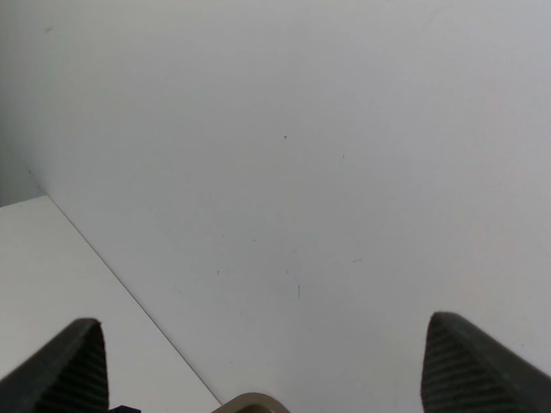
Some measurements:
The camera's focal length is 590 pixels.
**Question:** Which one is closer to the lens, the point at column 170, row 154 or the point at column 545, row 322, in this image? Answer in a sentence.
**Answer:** It looks like the point at column 545, row 322 is nearer.

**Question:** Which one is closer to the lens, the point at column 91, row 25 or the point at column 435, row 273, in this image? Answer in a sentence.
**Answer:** It looks like the point at column 435, row 273 is nearer.

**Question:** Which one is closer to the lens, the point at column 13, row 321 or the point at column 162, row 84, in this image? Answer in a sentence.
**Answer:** It looks like the point at column 162, row 84 is nearer.

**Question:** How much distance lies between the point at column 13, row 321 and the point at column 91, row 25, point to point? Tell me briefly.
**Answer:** Approximately 14.7 inches.

